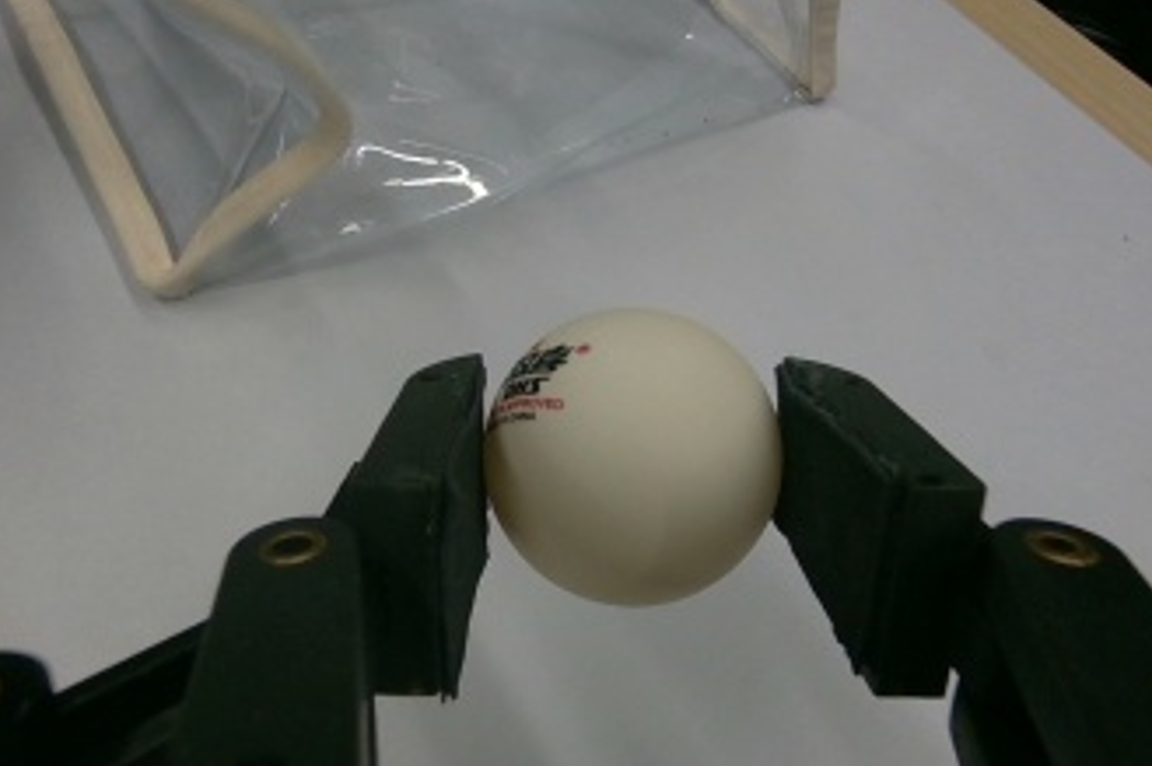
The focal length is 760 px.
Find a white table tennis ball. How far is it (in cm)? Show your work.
Pixel: (635, 442)
Endpoints: (488, 458), (779, 458)
Apparent span = 779 - 488 = 291 px
Physical span: about 3.4 cm
Depth = focal length * physical span / apparent span = 760 * 3.4 / 291 = 8.9 cm
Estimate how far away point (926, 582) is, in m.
0.072
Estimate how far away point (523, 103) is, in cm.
26.7
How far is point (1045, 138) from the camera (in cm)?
30.5
